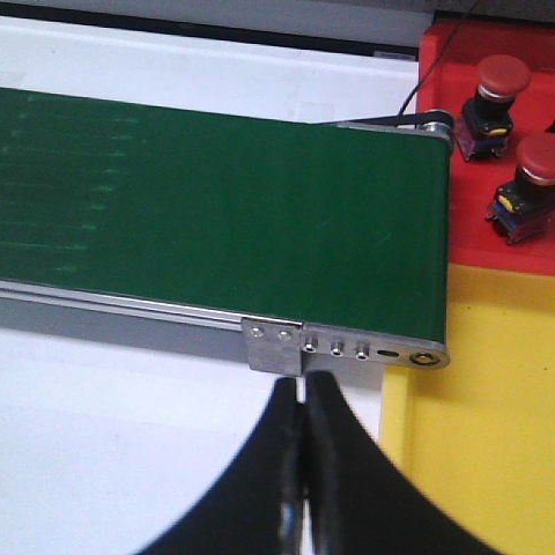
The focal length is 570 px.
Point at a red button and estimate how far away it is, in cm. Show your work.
Position in the image: (504, 74)
Endpoints: (478, 75), (530, 75)
Apparent size = 530 - 478 = 52 px
Real size ≈ 3.5 cm
Distance = focal length * real size / apparent size = 570 * 3.5 / 52 = 38.4 cm
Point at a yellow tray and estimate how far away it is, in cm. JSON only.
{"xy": [538, 438], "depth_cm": 33.9}
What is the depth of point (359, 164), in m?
0.366
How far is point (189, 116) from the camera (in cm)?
38.7
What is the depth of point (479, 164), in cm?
45.5
